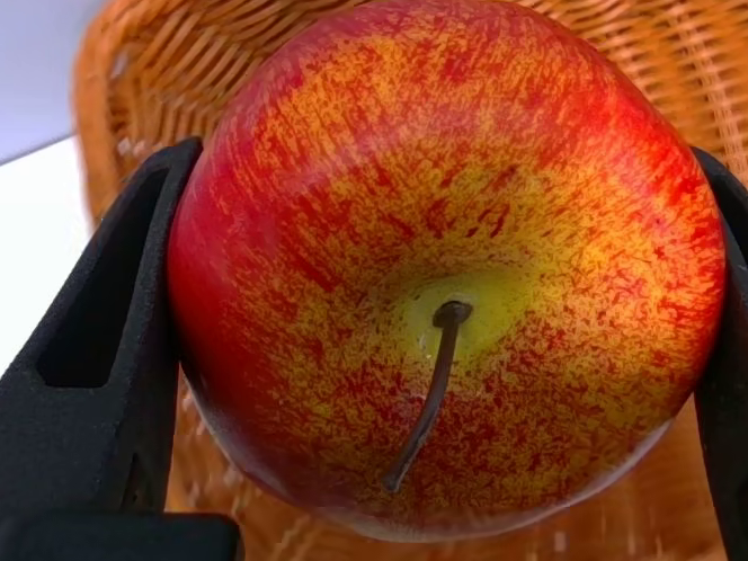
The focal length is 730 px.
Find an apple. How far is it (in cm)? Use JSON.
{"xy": [446, 240], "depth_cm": 7.9}
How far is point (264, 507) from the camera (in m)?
0.212
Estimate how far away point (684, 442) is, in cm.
19.2
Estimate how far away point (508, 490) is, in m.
0.089
